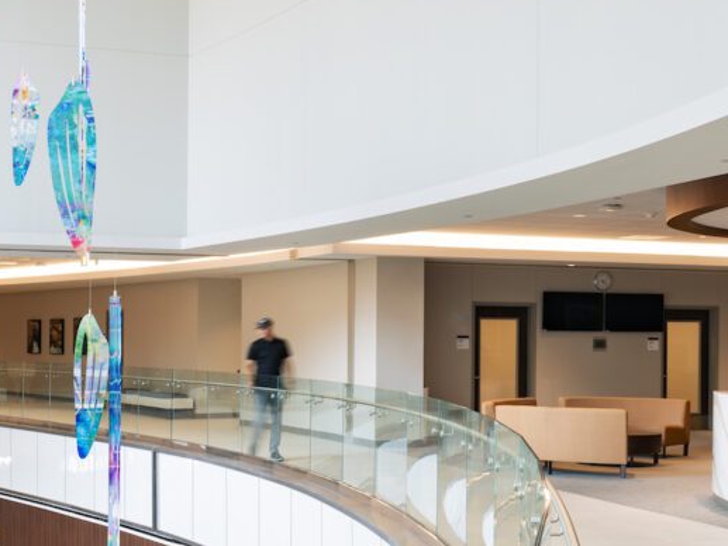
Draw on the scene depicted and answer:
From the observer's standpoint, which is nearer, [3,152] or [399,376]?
[3,152]

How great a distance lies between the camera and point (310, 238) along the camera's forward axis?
13683 mm

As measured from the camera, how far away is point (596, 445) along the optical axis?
51.2 ft

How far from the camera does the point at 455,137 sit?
10.5m

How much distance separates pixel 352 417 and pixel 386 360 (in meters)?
8.07

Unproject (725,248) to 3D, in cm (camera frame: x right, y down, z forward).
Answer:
(575, -36, 1916)

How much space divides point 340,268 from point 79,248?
13931 millimetres

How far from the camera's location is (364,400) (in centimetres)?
1078

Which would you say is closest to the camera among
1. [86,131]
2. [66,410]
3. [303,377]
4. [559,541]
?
[559,541]

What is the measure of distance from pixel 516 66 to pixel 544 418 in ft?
24.2

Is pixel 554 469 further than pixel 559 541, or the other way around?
pixel 554 469

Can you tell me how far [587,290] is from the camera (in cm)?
2278

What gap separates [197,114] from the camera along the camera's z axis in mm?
15896

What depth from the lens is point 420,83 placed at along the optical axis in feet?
36.5

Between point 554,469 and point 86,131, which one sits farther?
point 554,469

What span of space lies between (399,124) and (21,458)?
354 inches

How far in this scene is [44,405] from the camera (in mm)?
17468

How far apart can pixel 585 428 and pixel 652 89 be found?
28.3ft

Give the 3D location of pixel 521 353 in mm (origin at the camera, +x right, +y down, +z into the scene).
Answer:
(2967, 1558, 22375)

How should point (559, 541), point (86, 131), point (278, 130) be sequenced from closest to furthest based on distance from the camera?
point (559, 541) → point (86, 131) → point (278, 130)

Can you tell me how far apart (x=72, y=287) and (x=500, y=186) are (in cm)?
1908

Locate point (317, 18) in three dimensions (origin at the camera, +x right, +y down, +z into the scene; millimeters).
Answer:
(-528, -2779, 13229)

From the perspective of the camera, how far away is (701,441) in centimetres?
2173
